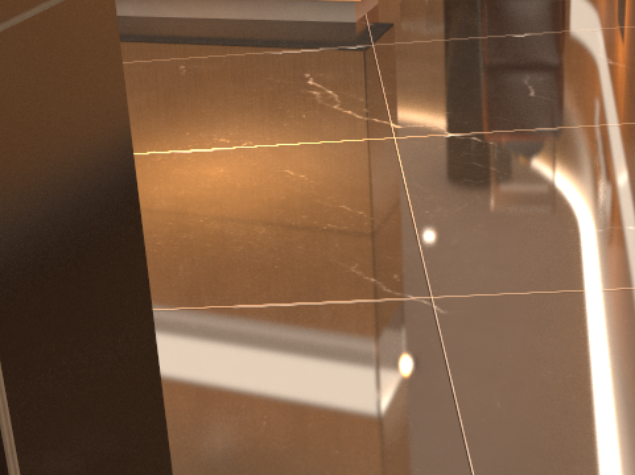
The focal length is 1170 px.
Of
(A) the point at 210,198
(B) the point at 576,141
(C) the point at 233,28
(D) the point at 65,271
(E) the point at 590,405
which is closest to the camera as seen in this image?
(D) the point at 65,271

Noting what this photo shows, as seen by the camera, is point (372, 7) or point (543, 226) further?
point (372, 7)

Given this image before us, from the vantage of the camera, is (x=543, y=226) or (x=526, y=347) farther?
(x=543, y=226)

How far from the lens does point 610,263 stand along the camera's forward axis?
277cm

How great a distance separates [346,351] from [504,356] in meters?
0.32

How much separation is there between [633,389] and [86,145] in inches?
47.8

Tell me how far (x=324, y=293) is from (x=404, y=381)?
41cm

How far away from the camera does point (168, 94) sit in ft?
13.4

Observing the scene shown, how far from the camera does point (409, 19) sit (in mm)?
4763

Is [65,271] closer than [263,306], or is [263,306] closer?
[65,271]

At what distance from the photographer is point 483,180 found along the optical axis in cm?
324

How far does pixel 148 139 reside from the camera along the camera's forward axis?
145 inches

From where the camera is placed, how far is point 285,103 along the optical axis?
3911mm

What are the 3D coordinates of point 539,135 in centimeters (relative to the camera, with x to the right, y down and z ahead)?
(64, -30, 352)

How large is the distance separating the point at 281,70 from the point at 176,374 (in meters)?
2.04

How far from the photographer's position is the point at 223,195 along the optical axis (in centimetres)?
323

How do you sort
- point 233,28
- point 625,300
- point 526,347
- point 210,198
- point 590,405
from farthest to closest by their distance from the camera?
point 233,28 → point 210,198 → point 625,300 → point 526,347 → point 590,405

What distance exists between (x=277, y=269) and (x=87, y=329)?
1.17 metres

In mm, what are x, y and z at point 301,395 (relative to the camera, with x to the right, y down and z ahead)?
(-33, 306, 2328)

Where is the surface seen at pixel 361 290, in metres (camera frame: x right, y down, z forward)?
(0.10, 0.12, 2.70)

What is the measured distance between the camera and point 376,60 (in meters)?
4.29

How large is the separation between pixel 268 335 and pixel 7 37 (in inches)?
49.5

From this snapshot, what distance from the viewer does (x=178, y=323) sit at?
2.60 meters
